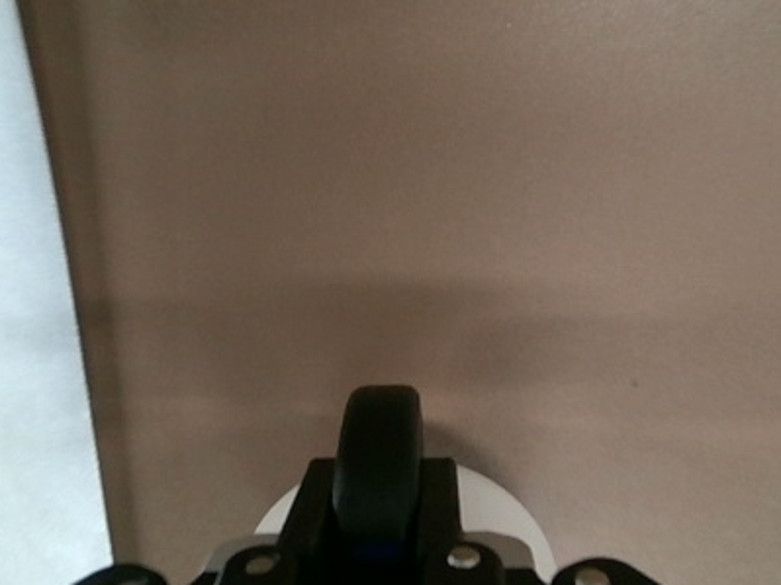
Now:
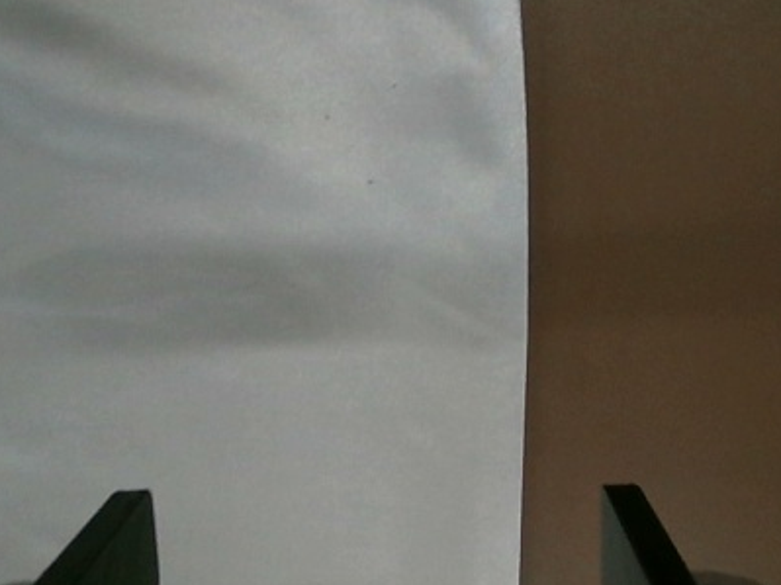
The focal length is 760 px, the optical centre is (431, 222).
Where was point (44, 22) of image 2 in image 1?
out of view
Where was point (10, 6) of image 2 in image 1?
out of view
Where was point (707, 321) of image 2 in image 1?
[322, 294]
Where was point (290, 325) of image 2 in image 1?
out of view
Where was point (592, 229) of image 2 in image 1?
[145, 153]
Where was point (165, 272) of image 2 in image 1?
out of view
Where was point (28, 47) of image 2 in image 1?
out of view
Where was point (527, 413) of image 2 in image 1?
[98, 391]
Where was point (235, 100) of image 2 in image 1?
out of view
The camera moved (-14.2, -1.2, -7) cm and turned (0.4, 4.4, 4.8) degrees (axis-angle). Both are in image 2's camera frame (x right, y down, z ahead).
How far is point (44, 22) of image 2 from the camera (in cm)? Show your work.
In image 1: out of view, so can't triangulate
Depth ≈ 21.6 cm
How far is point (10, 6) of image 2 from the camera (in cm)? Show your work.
In image 1: out of view, so can't triangulate
Depth ≈ 21.4 cm
